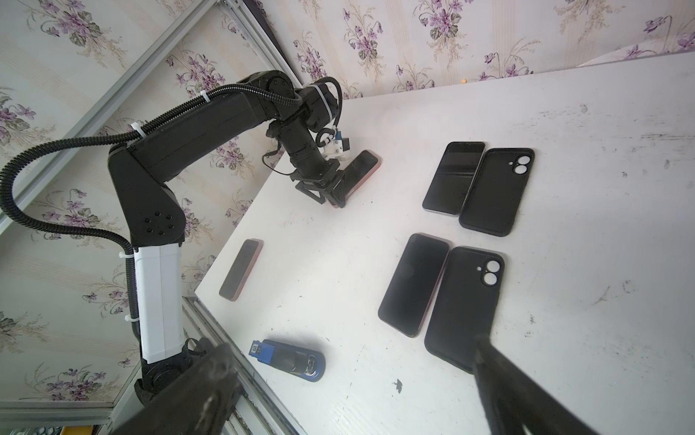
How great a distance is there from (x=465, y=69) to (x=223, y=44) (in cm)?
66.9

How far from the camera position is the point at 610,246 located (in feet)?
0.961

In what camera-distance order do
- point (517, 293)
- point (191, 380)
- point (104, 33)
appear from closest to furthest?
point (191, 380), point (517, 293), point (104, 33)

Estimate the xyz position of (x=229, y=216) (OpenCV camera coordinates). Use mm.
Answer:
(-385, -3, 818)

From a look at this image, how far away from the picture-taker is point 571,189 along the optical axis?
0.343 metres

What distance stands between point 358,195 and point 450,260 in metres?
0.248

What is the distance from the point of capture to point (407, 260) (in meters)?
0.413

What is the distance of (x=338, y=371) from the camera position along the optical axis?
1.295ft

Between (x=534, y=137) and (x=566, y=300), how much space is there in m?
0.254

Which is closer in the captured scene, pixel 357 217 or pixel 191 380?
pixel 191 380

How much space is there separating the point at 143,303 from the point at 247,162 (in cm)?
54.8

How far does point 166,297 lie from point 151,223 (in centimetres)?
11.5

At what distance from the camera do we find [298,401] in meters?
0.405

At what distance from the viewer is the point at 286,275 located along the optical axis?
0.557 m

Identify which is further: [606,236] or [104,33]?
[104,33]

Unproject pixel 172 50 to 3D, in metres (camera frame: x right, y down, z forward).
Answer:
(-0.451, -0.405, 0.641)

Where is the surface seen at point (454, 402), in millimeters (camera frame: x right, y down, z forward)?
(131, 212, 302)

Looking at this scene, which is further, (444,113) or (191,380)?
(444,113)

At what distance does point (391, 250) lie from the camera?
449 mm

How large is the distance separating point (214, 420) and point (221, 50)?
0.882m

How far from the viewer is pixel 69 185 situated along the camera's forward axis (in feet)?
1.825

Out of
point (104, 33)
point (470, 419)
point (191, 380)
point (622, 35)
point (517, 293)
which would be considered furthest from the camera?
point (104, 33)

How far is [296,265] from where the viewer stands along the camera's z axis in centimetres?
55.7
